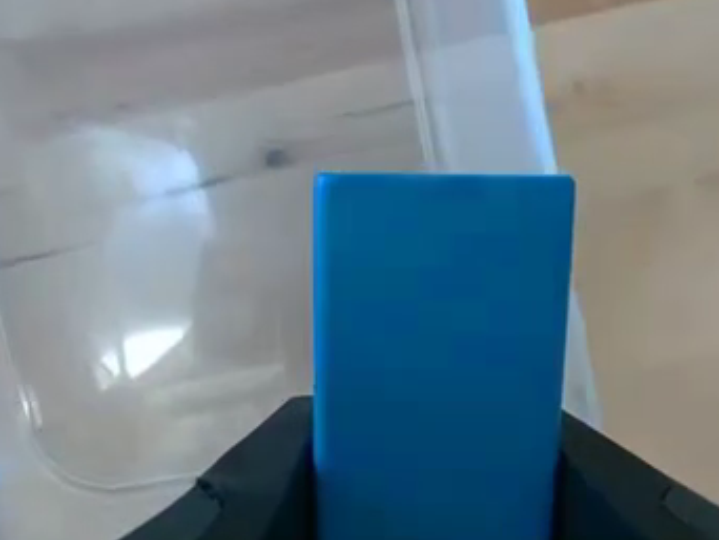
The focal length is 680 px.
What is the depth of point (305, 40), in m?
0.17
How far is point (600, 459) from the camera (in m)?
0.08
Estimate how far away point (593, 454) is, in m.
0.08
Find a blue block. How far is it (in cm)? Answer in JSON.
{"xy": [442, 246], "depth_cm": 7.8}
